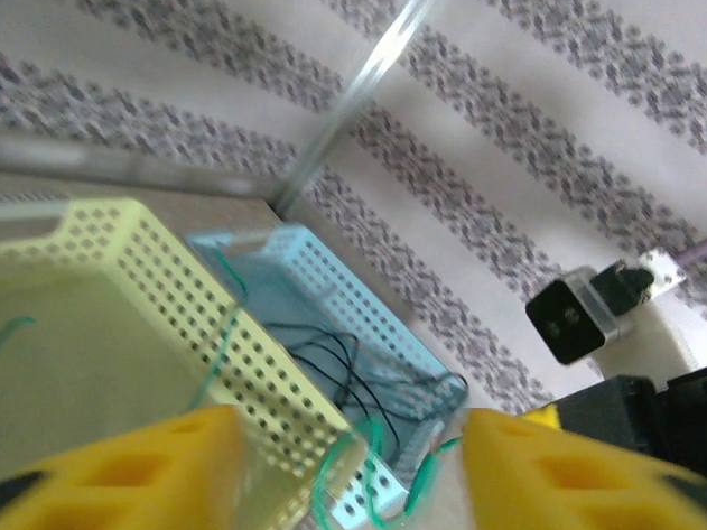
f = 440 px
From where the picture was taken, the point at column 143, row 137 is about 53.3 centimeters away.
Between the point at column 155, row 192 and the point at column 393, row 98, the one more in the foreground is the point at column 155, row 192.
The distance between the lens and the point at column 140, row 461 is 7.1 centimeters.
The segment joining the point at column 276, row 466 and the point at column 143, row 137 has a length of 41.3 centimeters.
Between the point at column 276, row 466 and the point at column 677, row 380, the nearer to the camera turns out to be the point at column 677, row 380.
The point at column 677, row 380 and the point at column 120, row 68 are 53.3 centimeters apart.
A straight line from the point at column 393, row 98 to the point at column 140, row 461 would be 70.3 centimeters long.
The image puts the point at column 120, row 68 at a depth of 45.6 centimeters.
